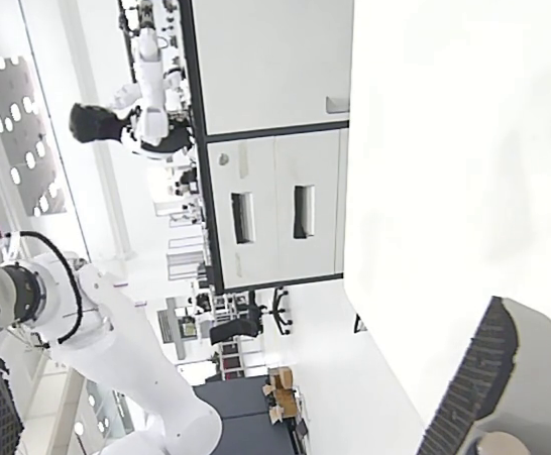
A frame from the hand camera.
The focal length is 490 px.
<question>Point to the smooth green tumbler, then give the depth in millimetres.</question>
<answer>no smooth green tumbler in view</answer>
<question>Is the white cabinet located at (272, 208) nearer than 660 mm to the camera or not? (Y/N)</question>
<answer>N</answer>
